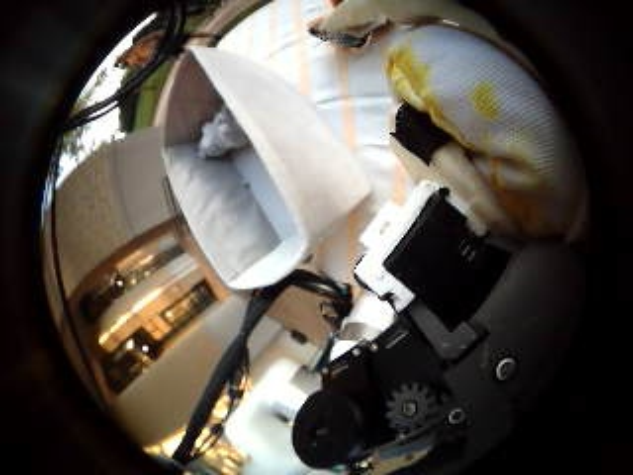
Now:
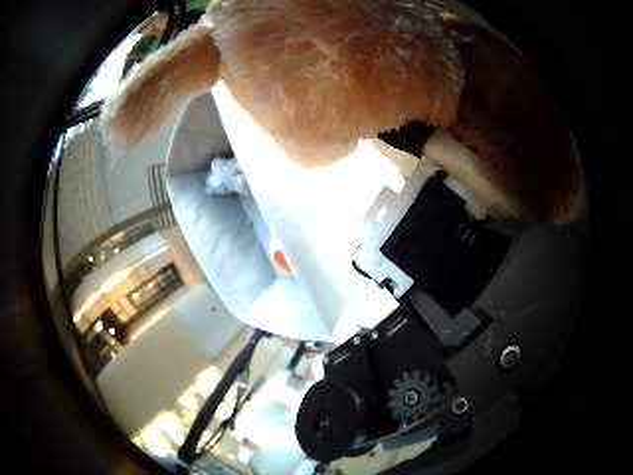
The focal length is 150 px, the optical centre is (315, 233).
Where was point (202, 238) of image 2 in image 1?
[193, 197]
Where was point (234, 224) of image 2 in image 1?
[227, 184]
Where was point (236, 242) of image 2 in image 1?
[229, 201]
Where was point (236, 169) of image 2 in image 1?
[219, 117]
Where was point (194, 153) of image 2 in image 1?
[188, 121]
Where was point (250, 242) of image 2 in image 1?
[245, 201]
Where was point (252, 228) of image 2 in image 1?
[248, 189]
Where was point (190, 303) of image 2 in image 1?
[222, 316]
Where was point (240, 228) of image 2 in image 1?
[234, 188]
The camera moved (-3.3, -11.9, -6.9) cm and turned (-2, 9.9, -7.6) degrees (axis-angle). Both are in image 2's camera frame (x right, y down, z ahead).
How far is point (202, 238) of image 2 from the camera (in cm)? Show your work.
Same point in image 1: (193, 197)
Lens distortion: too large to triangulate
Depth by eye ≈ 25.6 cm
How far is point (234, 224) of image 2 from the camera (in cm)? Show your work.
Same point in image 1: (227, 184)
Lens distortion: too large to triangulate
Depth by eye ≈ 31.6 cm
